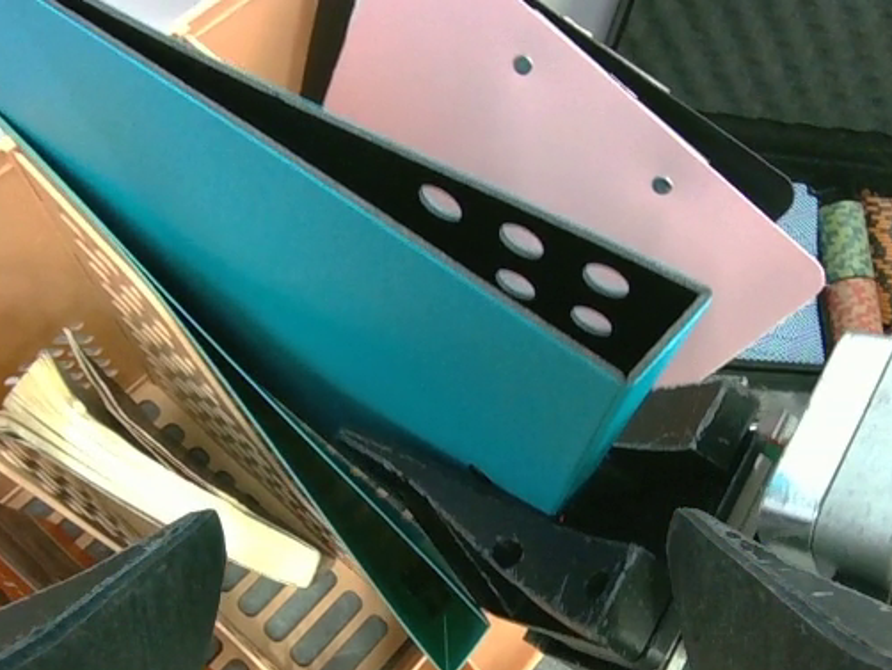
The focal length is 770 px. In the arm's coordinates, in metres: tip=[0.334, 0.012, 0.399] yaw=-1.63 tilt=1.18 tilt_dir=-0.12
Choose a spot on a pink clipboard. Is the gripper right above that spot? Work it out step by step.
Pink clipboard: at (466, 80)
Going straight down, the gripper lands at: (362, 621)
Offset right in the image ≈ 0.025 m
Offset up in the image ≈ 0.204 m
Image right, in the arm's axes = (cos(yaw), sin(yaw)) = (cos(-1.63), sin(-1.63)) = (-0.059, -0.998)
Image up, in the arm's axes = (-sin(yaw), cos(yaw)) = (0.998, -0.059)
Move = offset right · image right + offset up · image up = 0.025 · (-0.059, -0.998) + 0.204 · (0.998, -0.059) = (0.202, -0.037) m
Goal = tip + move = (0.334, 0.012) + (0.202, -0.037) = (0.536, -0.025) m
Length of the move = √(0.202² + (-0.037)²) = 0.205 m
Lined up (within 0.02 m)? 0.205 ≥ 0.02, so no
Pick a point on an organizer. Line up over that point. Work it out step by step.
Organizer: at (25, 262)
Going straight down, the gripper lands at: (362, 621)
Offset right in the image ≈ -0.146 m
Offset up in the image ≈ 0.126 m
Image right, in the arm's axes = (cos(yaw), sin(yaw)) = (cos(-1.63), sin(-1.63)) = (-0.059, -0.998)
Image up, in the arm's axes = (-sin(yaw), cos(yaw)) = (0.998, -0.059)
Move = offset right · image right + offset up · image up = -0.146 · (-0.059, -0.998) + 0.126 · (0.998, -0.059) = (0.134, 0.138) m
Goal = tip + move = (0.334, 0.012) + (0.134, 0.138) = (0.468, 0.150) m
Length of the move = √(0.134² + 0.138²) = 0.192 m
Already lined up (within 0.02 m)? 0.192 ≥ 0.02, so no
